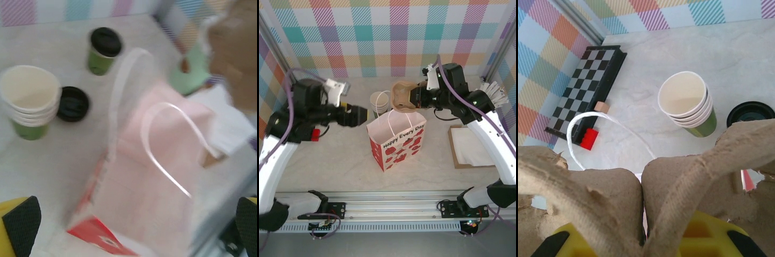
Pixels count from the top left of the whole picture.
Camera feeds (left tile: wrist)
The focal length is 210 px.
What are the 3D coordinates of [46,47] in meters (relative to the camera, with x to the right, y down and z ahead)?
(-0.226, -0.223, 0.585)

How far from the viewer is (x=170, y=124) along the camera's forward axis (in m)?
0.38

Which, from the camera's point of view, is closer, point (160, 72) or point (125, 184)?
point (125, 184)

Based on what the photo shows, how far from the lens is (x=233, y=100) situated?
0.512 feet

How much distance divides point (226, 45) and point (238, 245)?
21.25 inches

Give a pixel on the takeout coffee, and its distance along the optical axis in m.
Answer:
[103,51], 0.504 m

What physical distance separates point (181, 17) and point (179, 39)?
0.273 ft

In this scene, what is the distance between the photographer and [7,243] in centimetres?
7.4

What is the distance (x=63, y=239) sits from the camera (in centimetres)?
39.9

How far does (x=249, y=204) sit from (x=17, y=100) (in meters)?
0.38

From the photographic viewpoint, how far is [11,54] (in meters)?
0.54

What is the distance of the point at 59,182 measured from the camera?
44.3 cm

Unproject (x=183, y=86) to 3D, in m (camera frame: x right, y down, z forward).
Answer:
(0.179, -0.137, 0.678)

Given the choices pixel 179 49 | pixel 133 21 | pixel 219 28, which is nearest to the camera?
pixel 219 28

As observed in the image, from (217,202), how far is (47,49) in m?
0.63

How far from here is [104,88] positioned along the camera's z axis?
595 mm

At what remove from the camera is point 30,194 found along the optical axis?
0.41m

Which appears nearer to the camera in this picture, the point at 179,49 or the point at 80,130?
the point at 80,130

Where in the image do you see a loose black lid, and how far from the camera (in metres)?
(72, 103), 0.515 metres
